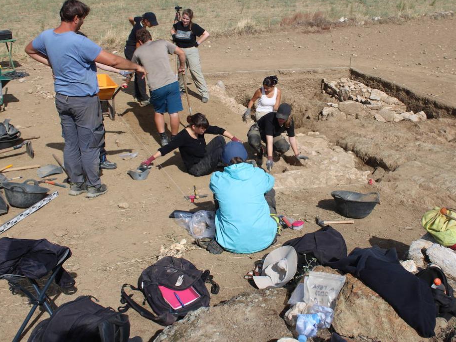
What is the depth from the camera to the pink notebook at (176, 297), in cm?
367.2
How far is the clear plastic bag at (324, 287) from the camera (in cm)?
362.3
